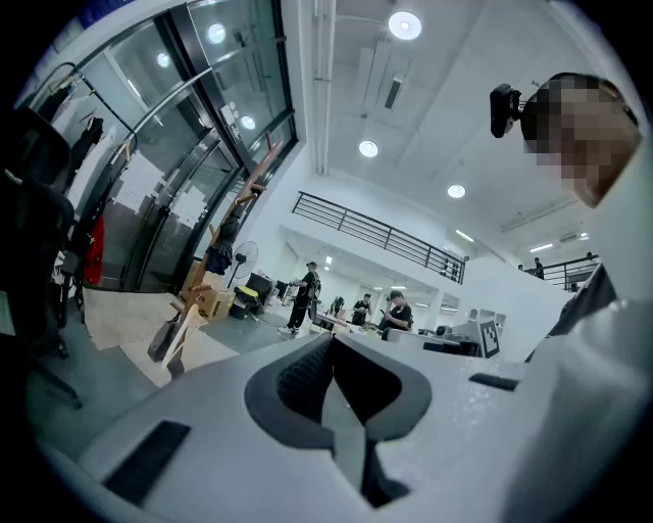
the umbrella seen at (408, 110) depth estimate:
not found
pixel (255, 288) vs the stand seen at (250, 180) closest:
the stand seen at (250, 180)
